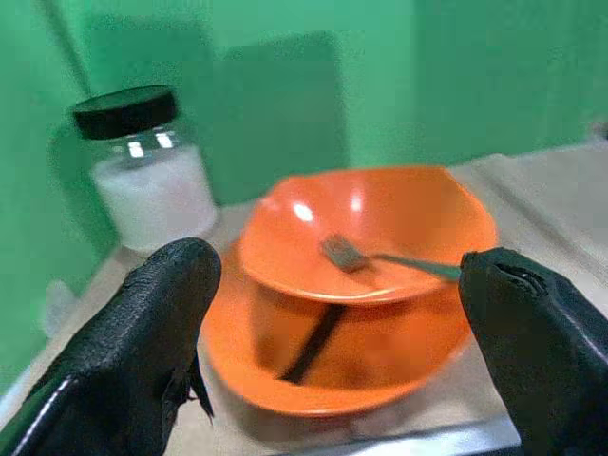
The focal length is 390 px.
<question>Compute the depth of the spot at (383, 281) in camera coordinates. Roughly is fine.</question>
<answer>Roughly 303 mm.</answer>
<question>What's the distance to the spot at (311, 68) from the camera position? Roughly is fine.</question>
<answer>Roughly 412 mm.</answer>
<question>How far does the camera sit from the spot at (401, 131)? Roughly is fine.</question>
<answer>Roughly 456 mm.</answer>
<question>Estimate depth: the spot at (579, 394). Roughly is fine.</question>
<answer>Roughly 61 mm.</answer>
<question>Between the spot at (195, 242) and the spot at (188, 43), which is at greater depth?</question>
<answer>The spot at (188, 43).</answer>
<question>how far away is the spot at (559, 15) from the camera in this shot
Roughly is fine.</question>
<answer>Roughly 402 mm.</answer>
<question>I need the actual distance from the spot at (559, 15) to the spot at (195, 242), not the on-screen one. Roughly is fine.</question>
<answer>Roughly 480 mm.</answer>
